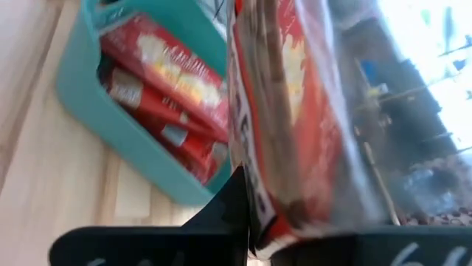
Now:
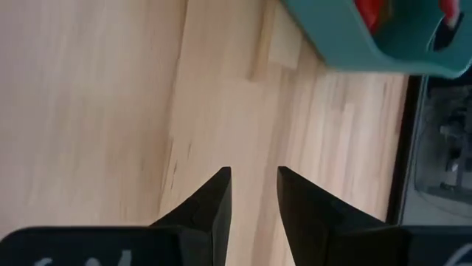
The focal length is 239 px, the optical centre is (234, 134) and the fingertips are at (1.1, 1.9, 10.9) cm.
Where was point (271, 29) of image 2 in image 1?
[116, 184]
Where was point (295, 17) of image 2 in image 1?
[140, 171]
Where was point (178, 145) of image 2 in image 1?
out of view
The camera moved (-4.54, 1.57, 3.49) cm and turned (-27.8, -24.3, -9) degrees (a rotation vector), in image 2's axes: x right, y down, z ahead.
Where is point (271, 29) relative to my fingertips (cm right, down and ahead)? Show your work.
Same point in image 1: (116, 184)
Lens distortion: small
With the camera's turn undone = (116, 184) rotated by (27.8, 24.3, 9) degrees = (229, 55)
Parallax in x = 229 − 271 = -42 px
Pixels from centre = 229 − 234 = -5 px
Depth = (focal length × move right − pixels from centre × move ahead) ÷ parallax = (239 × (-4.54) − (-5) × 3.49) ÷ (-42) = (-1085.06 − (-17.45)) ÷ (-42) = -1067.61 ÷ (-42) = 25.4 cm
Right of the camera = (x − centre x) × depth ÷ focal length = (271 − 234) × 25.4 ÷ 239 = 3.9 cm
Down from the camera = (y − centre y) × depth ÷ focal length = (29 − 134) × 25.4 ÷ 239 = -11.2 cm
Offset = (right, down, depth) − fingertips = (3.9, -11.2, 25.4) − (1.1, 1.9, 10.9) = (2.8, -13.1, 14.5) cm
If I closed now, would that point be between the fingertips? no
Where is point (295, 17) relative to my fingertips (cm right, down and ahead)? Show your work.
Same point in image 1: (140, 171)
Lens distortion: small
With the camera's turn undone = (140, 171) rotated by (27.8, 24.3, 9) degrees = (250, 45)
Parallax in x = 250 − 295 = -45 px
Pixels from centre = 250 − 234 = 16 px
Depth = (focal length × move right − pixels from centre × move ahead) ÷ parallax = (239 × (-4.54) − 16 × 3.49) ÷ (-45) = (-1085.06 − 55.84) ÷ (-45) = -1140.9 ÷ (-45) = 25.4 cm
Right of the camera ≈ 6.5 cm
Down from the camera ≈ -12.6 cm
Offset = (right, down, depth) − fingertips = (6.5, -12.6, 25.4) − (1.1, 1.9, 10.9) = (5.4, -14.5, 14.5) cm
If I closed now, would that point be between the fingertips? no
